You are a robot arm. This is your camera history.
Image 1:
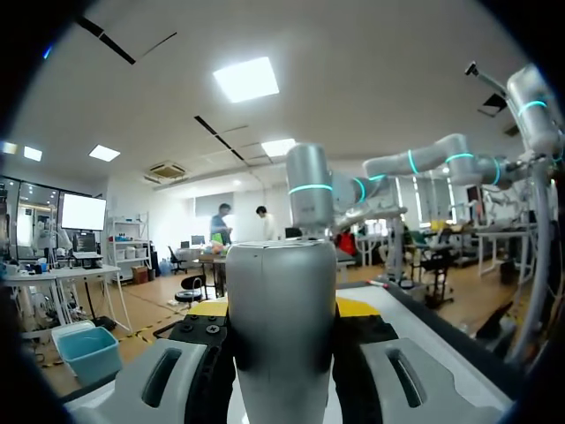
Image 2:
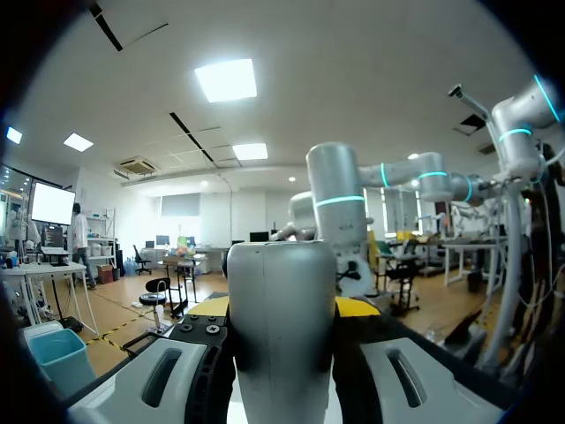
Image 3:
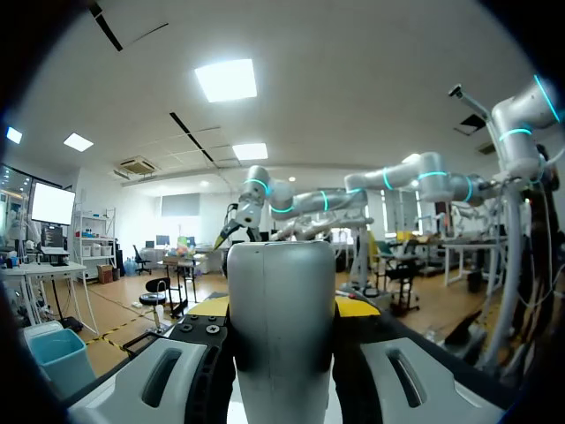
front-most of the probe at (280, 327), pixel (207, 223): probe at (280, 327)
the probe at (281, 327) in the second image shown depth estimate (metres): 0.07
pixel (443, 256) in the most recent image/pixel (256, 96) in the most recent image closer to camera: pixel (256, 96) in the most recent image
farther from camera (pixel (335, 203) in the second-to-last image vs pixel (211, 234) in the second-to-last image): pixel (211, 234) in the second-to-last image
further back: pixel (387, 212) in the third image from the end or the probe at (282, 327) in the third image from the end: pixel (387, 212) in the third image from the end
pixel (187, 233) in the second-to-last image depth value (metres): 4.73
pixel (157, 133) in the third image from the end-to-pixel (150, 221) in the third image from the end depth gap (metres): 2.04
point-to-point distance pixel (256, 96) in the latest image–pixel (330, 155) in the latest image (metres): 2.19
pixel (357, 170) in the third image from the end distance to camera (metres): 4.47
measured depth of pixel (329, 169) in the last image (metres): 4.17
